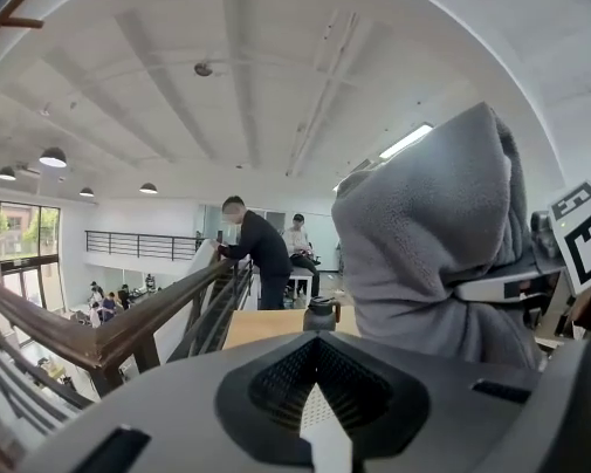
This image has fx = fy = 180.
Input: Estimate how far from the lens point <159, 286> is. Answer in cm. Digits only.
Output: 528.2
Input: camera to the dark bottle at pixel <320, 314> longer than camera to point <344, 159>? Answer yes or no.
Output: No.
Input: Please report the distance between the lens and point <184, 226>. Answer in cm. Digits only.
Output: 576.2
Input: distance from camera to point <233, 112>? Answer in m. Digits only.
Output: 3.169
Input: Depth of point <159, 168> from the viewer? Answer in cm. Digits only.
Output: 546.9
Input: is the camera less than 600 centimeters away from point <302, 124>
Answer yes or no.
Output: Yes.
